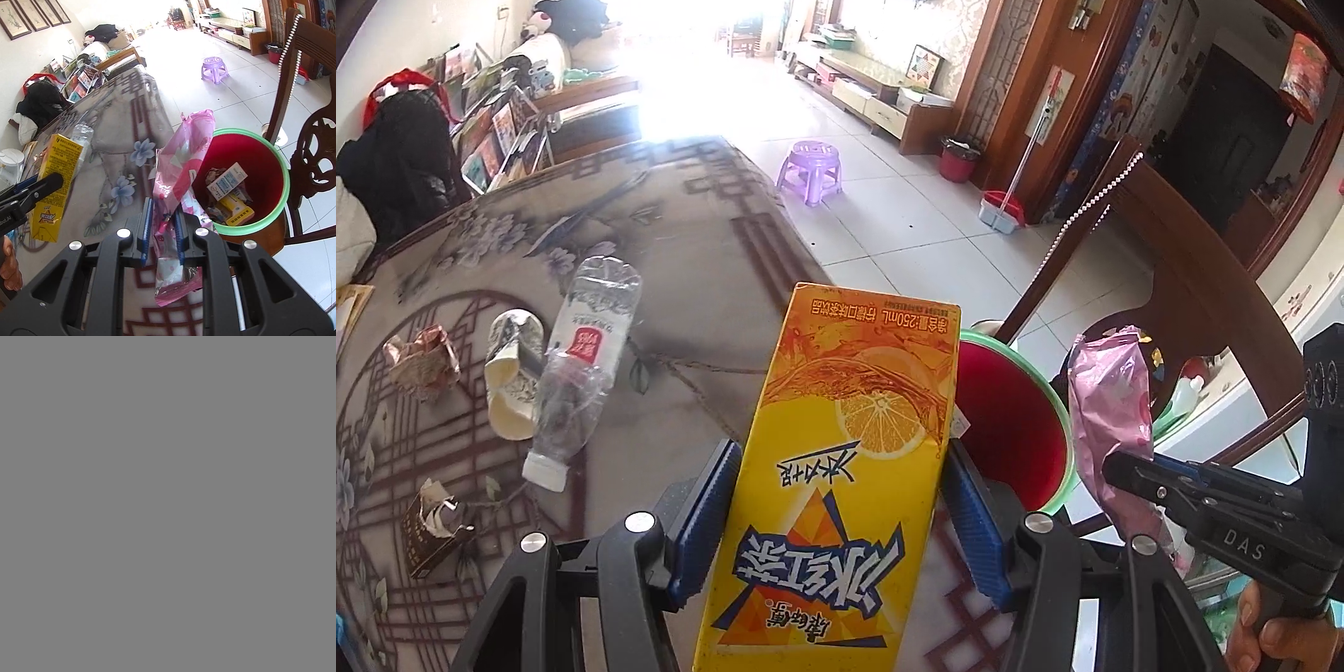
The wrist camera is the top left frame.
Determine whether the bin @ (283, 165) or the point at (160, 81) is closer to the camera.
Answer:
Looking at the bin @ (283, 165) and the point at (160, 81), the camera sits closer to the bin @ (283, 165).
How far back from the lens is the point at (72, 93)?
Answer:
The point at (72, 93) has a depth from the camera of 106.3 centimeters.
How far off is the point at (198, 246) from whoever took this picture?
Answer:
The point at (198, 246) is at a depth of 7.2 centimeters.
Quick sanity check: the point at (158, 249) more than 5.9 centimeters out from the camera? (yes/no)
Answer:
yes
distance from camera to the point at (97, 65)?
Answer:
The estimated depth of the point at (97, 65) from the camera is 149.7 centimeters.
